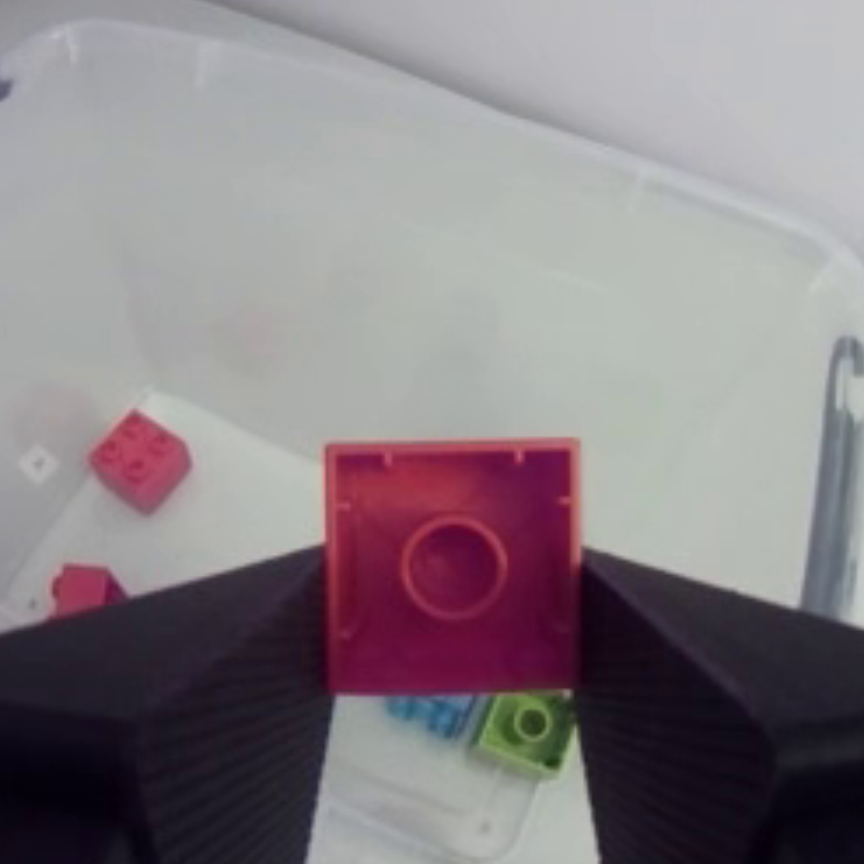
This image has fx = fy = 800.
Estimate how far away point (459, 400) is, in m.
0.29
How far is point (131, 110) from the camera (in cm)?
25.6
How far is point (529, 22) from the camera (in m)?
0.49
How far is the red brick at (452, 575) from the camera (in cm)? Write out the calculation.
True size ≈ 3.3 cm
Edge pixels: (450, 441), (455, 693)
Apparent size = √((455 - 450)² + (693 - 441)²) = 252 px
Distance from the camera = focal length × true size / apparent size = 800 × 3.3 / 252 = 10.5 cm
